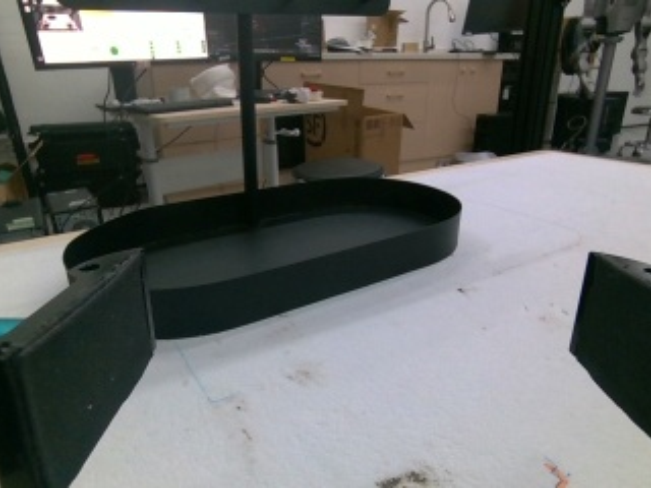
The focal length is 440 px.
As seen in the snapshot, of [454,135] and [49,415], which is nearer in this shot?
[49,415]

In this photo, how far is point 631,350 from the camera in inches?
3.22

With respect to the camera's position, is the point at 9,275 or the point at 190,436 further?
the point at 9,275

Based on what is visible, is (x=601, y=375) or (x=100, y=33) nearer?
(x=601, y=375)

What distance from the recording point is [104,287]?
3.04 inches

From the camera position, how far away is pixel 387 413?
0.606ft

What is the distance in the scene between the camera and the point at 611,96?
3.847 m

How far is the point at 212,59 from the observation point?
68.13 inches

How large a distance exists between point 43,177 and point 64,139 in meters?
0.247

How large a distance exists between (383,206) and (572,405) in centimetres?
27.1

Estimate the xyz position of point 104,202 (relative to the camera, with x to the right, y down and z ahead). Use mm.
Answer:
(-1296, -245, 2557)

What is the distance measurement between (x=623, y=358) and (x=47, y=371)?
3.85 inches

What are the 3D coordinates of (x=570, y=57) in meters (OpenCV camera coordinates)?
(1.810, -1.378, 3.274)

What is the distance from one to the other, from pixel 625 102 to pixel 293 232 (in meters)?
4.497

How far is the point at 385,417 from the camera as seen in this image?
183mm

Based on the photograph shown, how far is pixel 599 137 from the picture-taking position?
390.0 centimetres

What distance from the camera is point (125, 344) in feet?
0.279
